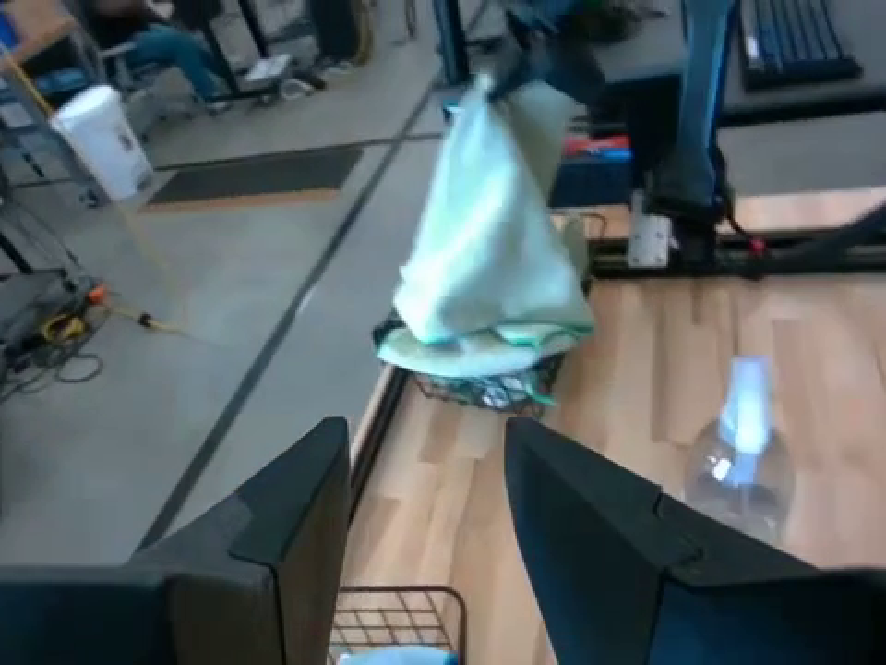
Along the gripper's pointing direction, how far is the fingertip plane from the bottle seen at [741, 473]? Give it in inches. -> approximately 10.7 in
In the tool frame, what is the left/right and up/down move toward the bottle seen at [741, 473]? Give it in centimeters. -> right by 25.3 cm / down by 18.2 cm
